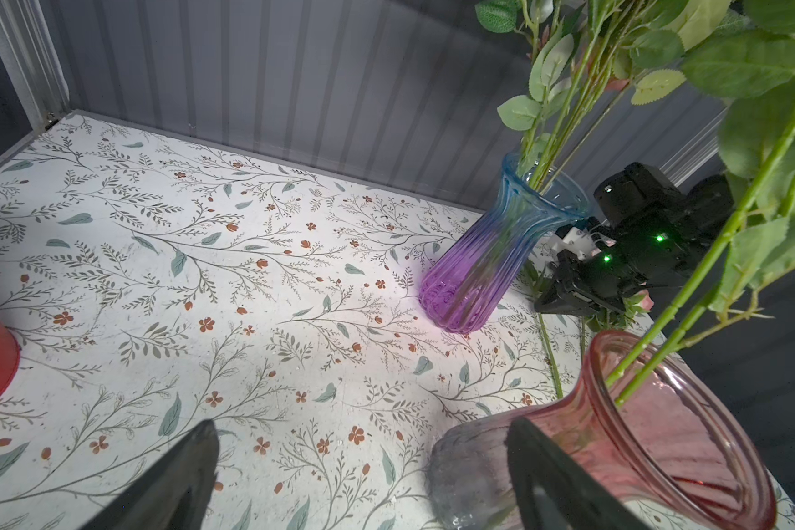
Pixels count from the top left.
Going by the hand-eye camera, the hand must shift toward the pink vase at 667,449 down.
To be level with the pink vase at 667,449, the gripper must still advance 6 centimeters.
The pink vase at 667,449 lies to the gripper's right.
